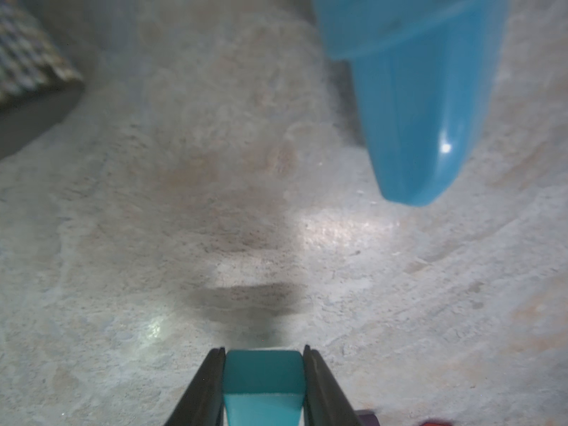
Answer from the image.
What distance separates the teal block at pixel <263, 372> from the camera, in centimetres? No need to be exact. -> 8cm.
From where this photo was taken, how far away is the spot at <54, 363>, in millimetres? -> 99mm.
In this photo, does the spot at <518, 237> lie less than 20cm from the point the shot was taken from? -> Yes.
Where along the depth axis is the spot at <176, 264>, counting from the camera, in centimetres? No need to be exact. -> 8cm.
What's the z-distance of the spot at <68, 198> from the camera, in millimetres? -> 66mm.
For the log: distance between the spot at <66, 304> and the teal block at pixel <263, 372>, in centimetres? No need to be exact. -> 8cm.
